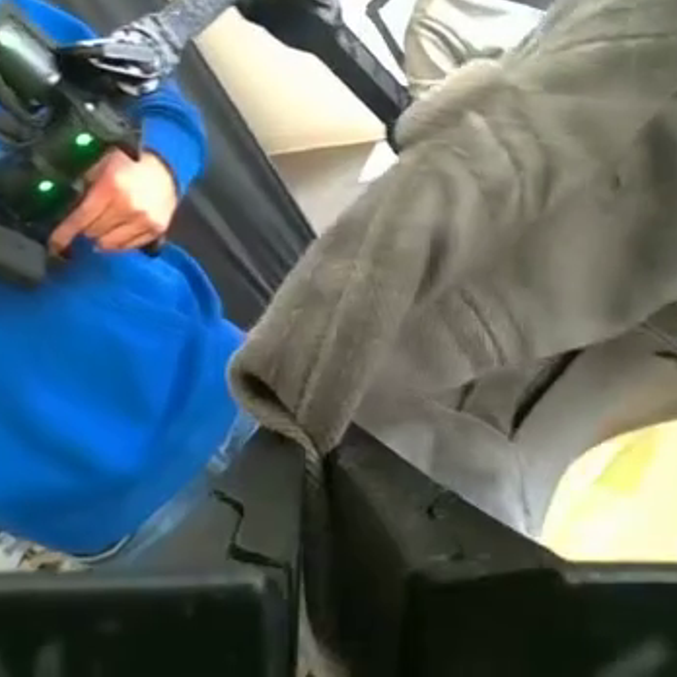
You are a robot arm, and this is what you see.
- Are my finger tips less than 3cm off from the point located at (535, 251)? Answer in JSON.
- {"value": false}
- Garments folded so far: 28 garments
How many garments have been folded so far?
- 28 garments
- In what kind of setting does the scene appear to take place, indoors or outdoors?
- Indoors
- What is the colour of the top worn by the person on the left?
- Bright blue
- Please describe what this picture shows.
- A black gripper holds a piece of soft grey-brown fabric, while a person in bright clothing grips a dark device with glowing lights nearby.
